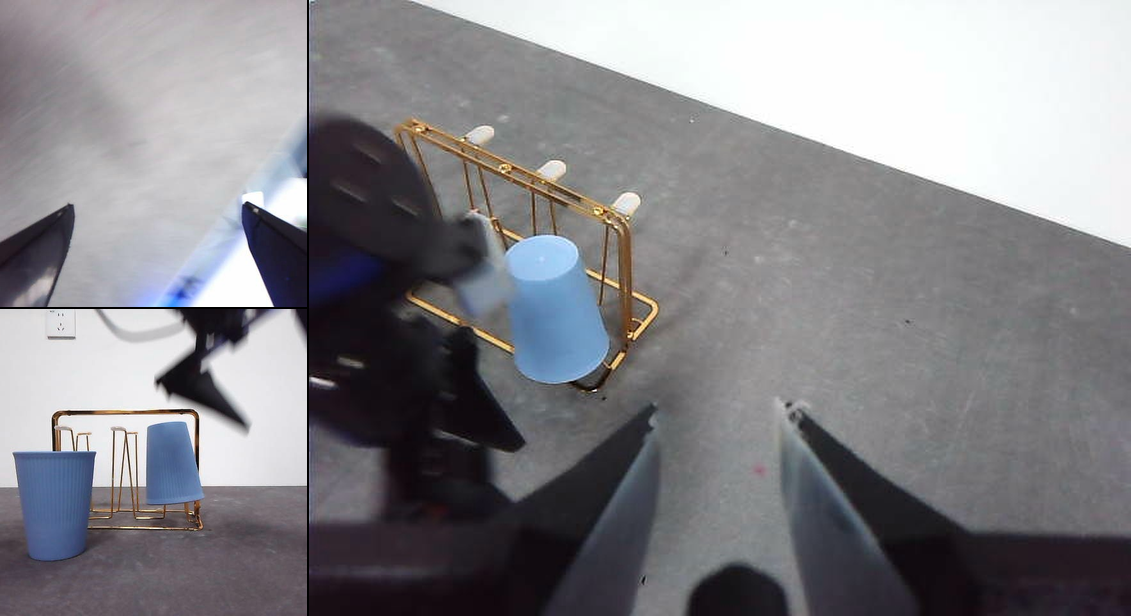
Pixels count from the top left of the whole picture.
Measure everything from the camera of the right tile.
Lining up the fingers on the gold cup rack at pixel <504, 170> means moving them 0.180 meters left and 0.006 meters up.
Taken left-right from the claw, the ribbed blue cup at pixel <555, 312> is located 0.134 meters left.
